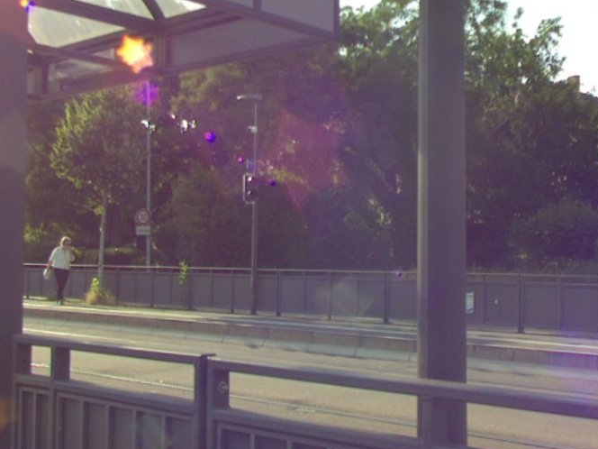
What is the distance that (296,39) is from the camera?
14.9 feet

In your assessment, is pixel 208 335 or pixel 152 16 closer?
pixel 152 16

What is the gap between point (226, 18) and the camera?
506 cm

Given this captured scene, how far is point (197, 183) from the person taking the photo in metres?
32.9

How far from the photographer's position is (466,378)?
11606 mm

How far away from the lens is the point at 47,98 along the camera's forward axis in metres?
6.23

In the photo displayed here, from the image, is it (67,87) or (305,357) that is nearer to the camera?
(67,87)

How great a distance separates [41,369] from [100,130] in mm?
10530

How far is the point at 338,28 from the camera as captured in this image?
4.40 metres

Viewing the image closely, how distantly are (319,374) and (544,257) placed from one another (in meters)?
16.9

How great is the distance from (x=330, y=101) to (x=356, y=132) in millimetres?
1854

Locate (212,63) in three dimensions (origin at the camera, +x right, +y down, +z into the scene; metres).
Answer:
(-0.48, -0.88, 5.08)

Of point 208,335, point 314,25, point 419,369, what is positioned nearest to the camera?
point 314,25

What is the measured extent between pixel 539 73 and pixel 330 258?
14144 millimetres

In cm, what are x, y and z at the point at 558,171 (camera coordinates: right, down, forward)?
(913, -178, 3115)

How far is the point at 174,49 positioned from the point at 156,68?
0.16m

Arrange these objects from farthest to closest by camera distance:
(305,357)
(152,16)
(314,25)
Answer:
(305,357) > (152,16) > (314,25)

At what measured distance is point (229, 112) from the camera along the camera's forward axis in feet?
94.8

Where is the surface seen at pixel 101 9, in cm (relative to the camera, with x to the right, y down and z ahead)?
(-109, -116, 502)

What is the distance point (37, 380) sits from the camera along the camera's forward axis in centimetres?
1119

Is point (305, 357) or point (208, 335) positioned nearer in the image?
point (305, 357)

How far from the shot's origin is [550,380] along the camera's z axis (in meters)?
11.1

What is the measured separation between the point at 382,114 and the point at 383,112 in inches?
4.2
